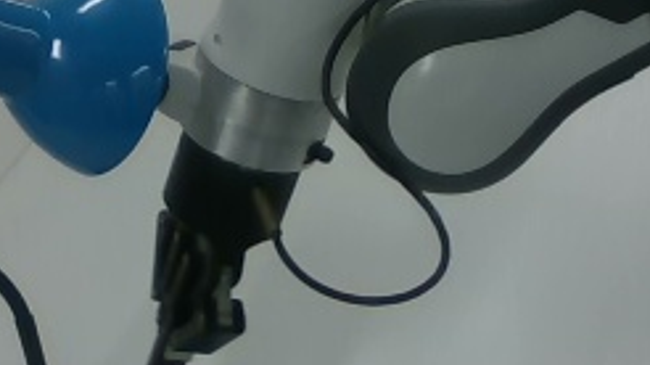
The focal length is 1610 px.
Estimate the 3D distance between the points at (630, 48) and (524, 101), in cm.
5.6
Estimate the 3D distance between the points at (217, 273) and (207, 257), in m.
0.013
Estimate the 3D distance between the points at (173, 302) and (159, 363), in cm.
5.5
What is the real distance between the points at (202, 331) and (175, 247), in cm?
6.8
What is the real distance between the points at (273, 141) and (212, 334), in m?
0.126
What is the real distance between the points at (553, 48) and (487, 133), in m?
0.051
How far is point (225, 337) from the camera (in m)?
0.949
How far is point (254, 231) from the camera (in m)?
0.936
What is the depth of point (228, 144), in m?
0.898
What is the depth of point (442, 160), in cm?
79.0
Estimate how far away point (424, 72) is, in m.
0.775
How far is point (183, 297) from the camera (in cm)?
99.0
